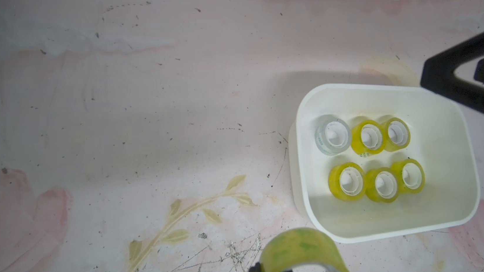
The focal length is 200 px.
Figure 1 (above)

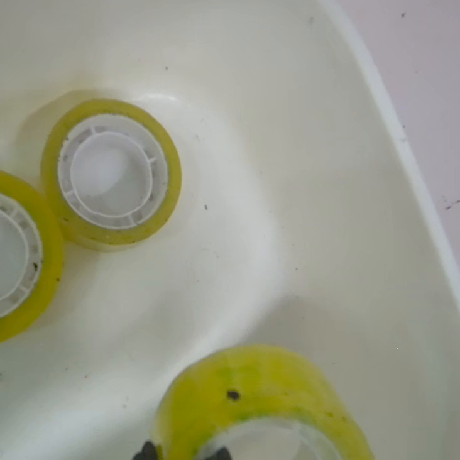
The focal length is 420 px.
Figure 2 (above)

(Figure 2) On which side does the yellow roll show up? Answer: left
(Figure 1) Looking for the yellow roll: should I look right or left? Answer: right
